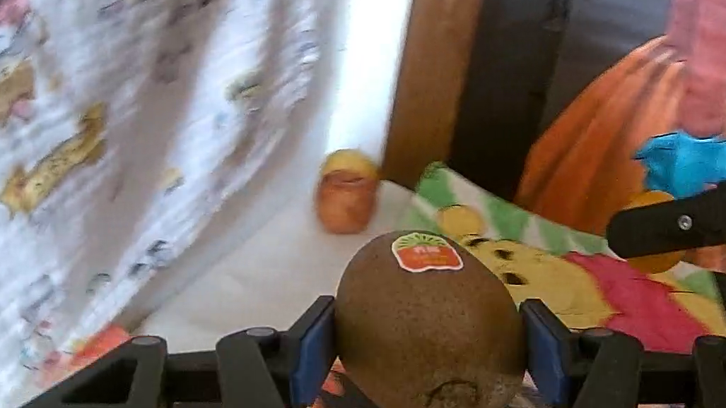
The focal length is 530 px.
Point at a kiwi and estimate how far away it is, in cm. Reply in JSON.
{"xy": [430, 328], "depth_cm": 12.1}
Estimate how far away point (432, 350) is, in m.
0.119
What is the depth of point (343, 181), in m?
0.511
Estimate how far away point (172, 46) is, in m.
0.284
